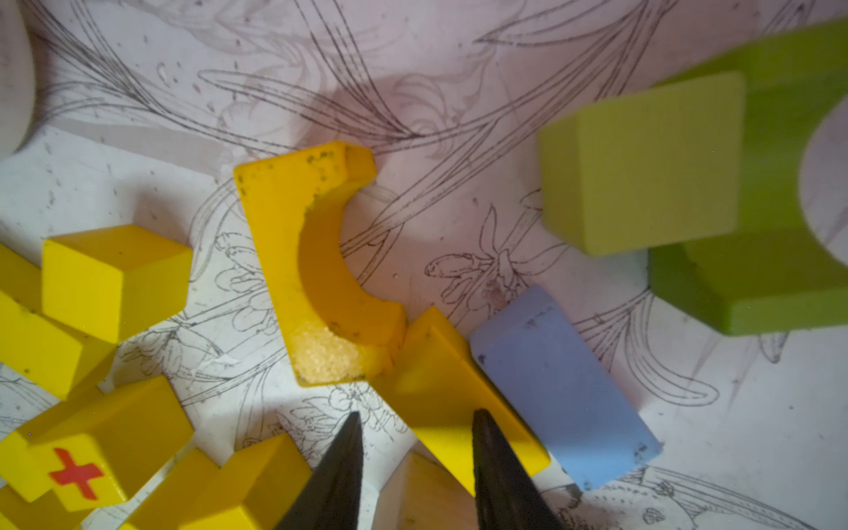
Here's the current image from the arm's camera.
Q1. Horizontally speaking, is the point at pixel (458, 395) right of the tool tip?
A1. Yep.

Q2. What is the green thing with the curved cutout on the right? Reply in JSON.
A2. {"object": "green arch block"}

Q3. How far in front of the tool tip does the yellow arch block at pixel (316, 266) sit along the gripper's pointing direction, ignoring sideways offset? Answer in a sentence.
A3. The along-axis distance from the fingertips to the yellow arch block at pixel (316, 266) works out to 0.5 inches.

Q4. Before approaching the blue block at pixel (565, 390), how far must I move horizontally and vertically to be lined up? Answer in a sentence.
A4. To face the blue block at pixel (565, 390) head-on, the hand should translate 1.8 inches right and 0.6 inches up.

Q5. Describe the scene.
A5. Several painted toy blocks are scattered on a pale surface printed with line drawings of plants. Two dark gripper fingertips reach in from the bottom edge.

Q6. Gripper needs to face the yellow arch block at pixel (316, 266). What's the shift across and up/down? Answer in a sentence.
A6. Along its own axes, the gripper should go toward the yellow arch block at pixel (316, 266) by 1.1 inches left and 1.9 inches up.

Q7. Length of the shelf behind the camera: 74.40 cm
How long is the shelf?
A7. 74.40 cm

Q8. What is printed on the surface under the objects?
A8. It has line drawings of flowers and long, curving leaves.

